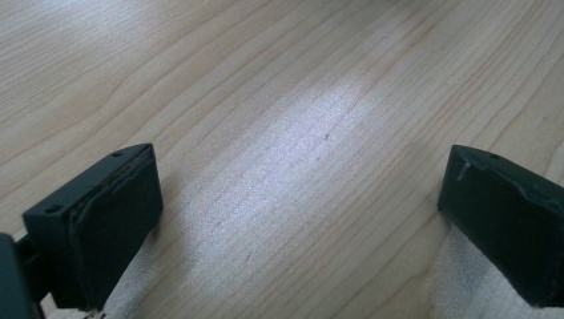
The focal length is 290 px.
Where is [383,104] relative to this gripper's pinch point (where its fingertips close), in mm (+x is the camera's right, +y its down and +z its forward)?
(30, -24, 1)

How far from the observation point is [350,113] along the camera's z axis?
0.364 feet

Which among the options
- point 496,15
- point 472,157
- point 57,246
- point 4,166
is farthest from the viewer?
point 496,15

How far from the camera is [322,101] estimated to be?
11.3cm

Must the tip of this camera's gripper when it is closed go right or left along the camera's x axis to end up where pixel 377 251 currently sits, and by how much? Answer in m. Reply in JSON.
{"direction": "right", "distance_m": 0.020}

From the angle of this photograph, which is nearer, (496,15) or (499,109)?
(499,109)

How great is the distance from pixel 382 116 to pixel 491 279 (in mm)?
64

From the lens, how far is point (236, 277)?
88 mm

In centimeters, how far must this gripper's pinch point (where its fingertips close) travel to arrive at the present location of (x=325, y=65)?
4.3

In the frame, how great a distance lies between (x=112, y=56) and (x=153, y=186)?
0.07 metres

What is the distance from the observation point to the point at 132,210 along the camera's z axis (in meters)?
0.07

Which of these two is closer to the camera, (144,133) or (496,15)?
(144,133)

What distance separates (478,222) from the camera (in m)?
0.07

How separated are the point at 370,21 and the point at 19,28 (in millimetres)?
154

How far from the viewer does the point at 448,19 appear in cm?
13.2

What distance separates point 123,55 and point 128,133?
3.8cm

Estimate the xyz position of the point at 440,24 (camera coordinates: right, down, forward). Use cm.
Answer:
(7.2, -6.1, 13.0)

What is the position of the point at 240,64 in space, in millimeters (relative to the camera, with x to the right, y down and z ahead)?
(-17, -39, 119)

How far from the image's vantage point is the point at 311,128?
108 mm

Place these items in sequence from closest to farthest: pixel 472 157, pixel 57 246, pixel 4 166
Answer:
pixel 57 246 → pixel 472 157 → pixel 4 166

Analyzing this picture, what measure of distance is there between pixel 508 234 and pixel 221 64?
0.11m

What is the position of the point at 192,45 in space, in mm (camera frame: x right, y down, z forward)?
(-38, -49, 123)

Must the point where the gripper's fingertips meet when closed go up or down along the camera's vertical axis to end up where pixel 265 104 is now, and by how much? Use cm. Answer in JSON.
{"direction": "up", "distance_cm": 2.3}

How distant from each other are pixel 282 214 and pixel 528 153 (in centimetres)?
9.4

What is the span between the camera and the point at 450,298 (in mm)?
87

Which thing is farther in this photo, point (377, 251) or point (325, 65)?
point (325, 65)

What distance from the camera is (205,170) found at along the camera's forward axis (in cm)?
10.1
